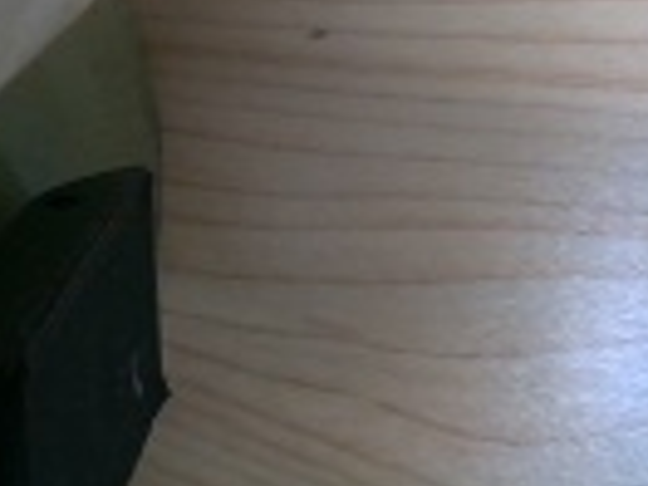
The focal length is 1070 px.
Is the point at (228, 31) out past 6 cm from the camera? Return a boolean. True
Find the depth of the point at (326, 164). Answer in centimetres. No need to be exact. About 14 cm from the camera.
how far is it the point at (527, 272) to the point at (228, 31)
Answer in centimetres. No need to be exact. Close to 6 cm.
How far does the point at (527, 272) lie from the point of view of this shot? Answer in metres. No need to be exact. Maybe 0.12 m.
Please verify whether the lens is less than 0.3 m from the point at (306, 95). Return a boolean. True
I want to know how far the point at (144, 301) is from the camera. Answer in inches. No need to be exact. Depth: 4 in.
